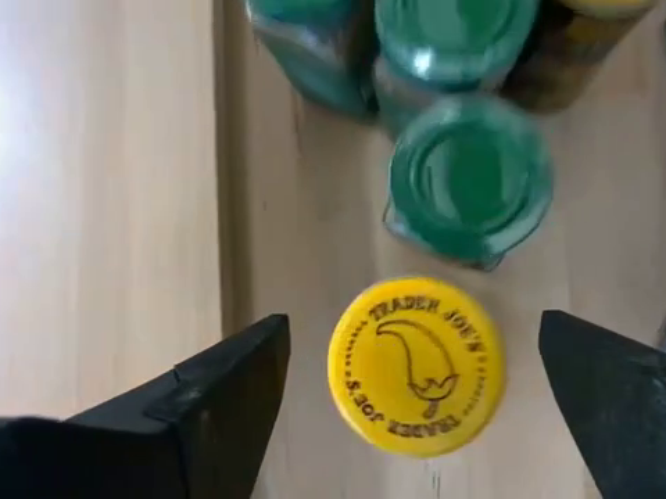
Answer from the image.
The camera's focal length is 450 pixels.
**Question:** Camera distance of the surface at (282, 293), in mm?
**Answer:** Roughly 240mm.

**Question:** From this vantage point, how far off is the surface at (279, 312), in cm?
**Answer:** About 23.9cm.

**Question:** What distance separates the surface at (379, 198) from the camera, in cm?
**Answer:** 22.9cm or so.

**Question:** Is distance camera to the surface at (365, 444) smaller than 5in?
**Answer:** no

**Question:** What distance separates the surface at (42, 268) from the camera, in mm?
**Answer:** Close to 215mm.

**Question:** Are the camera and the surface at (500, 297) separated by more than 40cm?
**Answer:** no

